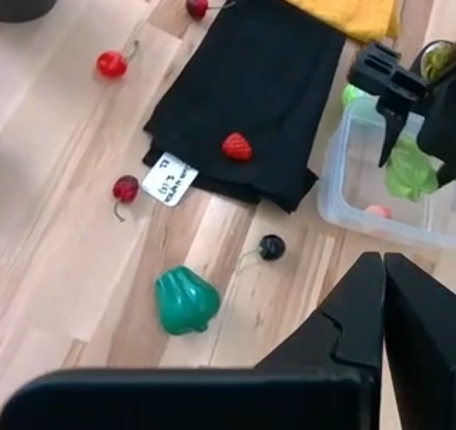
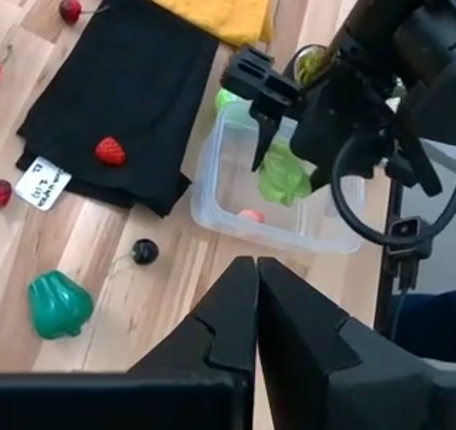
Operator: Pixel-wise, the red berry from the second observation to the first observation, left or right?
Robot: right
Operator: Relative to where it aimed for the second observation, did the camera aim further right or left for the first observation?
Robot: left
